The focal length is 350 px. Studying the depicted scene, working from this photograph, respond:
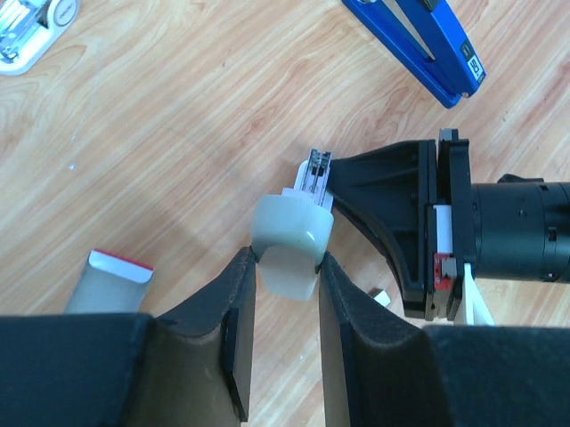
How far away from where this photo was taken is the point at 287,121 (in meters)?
0.273

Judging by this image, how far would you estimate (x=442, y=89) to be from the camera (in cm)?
31.9

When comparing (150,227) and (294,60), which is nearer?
(150,227)

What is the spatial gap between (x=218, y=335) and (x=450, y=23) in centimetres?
31.3

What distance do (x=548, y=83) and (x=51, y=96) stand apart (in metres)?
0.476

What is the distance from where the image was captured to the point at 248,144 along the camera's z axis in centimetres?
26.0

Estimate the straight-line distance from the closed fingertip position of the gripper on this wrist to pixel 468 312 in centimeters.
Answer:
8.5

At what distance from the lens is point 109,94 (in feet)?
0.754

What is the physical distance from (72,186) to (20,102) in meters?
0.059

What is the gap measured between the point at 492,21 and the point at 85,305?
0.452 metres

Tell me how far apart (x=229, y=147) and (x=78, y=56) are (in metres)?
0.112

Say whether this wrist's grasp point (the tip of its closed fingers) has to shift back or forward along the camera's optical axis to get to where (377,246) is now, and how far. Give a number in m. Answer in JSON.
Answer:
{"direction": "forward", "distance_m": 0.087}

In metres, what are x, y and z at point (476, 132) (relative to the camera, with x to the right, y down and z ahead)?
(0.184, -0.083, 0.341)

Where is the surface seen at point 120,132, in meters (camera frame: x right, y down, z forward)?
(-0.113, -0.057, 0.231)

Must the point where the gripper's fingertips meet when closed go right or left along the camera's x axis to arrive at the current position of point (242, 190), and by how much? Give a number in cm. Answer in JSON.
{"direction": "left", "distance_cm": 3.4}

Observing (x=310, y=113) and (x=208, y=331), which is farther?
(x=310, y=113)

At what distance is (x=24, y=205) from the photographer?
0.209 meters

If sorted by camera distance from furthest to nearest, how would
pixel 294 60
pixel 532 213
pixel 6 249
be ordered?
1. pixel 294 60
2. pixel 6 249
3. pixel 532 213

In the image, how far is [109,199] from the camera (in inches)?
8.86

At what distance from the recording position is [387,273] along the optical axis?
0.293 metres

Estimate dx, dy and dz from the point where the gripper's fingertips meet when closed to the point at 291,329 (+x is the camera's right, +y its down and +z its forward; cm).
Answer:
(0.2, 6.6, 11.1)

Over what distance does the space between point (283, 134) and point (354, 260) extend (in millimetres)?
115

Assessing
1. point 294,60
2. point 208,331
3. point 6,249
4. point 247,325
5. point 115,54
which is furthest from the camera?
point 294,60

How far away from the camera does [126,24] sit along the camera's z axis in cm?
23.7

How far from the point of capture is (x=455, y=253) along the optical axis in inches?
6.73

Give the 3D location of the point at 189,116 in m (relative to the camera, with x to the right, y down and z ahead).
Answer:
(-0.072, -0.071, 0.247)

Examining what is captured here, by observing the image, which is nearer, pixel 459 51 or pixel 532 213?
pixel 532 213
